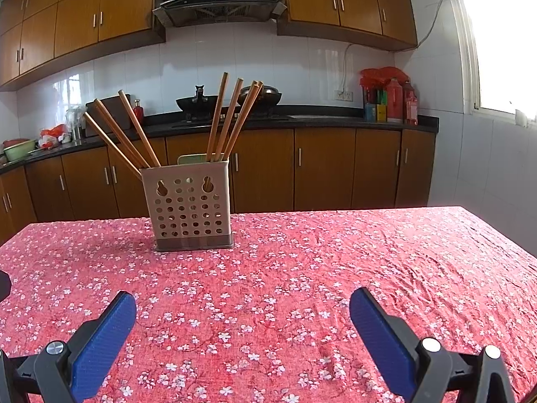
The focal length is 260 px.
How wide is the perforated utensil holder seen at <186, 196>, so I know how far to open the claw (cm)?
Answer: Roughly 12.9cm.
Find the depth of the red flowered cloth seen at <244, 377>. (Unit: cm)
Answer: Roughly 20.5cm from the viewpoint.
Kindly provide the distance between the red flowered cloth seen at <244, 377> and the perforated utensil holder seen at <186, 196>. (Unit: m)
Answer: Close to 0.267m.
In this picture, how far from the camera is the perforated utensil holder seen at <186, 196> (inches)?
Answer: I'd estimate 15.1in.
